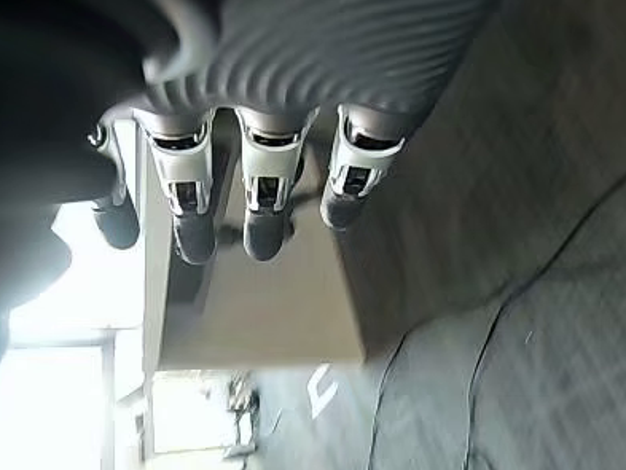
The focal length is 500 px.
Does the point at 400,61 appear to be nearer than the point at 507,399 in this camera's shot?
Yes

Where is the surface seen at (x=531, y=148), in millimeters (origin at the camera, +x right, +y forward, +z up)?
(391, 1040, 148)

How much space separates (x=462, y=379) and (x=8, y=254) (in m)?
1.20

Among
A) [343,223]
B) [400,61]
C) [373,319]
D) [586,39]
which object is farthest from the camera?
[373,319]

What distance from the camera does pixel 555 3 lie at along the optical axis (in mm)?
1022

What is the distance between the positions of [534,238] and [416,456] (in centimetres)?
63.9

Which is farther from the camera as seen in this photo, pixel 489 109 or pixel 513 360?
pixel 489 109

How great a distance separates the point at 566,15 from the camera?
99.6 centimetres

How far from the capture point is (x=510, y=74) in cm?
110.5

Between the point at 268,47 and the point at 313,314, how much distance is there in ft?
5.09

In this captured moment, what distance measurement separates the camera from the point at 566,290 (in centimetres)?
93.4

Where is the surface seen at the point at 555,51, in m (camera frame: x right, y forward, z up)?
(0.406, 1.009, 0.305)

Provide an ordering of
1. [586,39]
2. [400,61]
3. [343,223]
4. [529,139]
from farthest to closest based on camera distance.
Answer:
[529,139] > [586,39] > [343,223] > [400,61]

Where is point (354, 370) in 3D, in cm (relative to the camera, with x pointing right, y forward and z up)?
(13.9, 163.1, -44.7)

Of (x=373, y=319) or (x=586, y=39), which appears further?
(x=373, y=319)

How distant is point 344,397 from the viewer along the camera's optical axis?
5.524ft

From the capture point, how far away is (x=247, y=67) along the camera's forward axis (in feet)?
0.28

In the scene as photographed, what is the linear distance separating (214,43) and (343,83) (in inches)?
0.98

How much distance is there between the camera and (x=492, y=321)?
1082 millimetres

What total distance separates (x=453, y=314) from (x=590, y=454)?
1.346 feet

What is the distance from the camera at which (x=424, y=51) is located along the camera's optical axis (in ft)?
0.30

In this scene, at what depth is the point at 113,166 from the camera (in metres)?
0.08

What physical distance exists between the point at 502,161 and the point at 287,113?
1074 mm
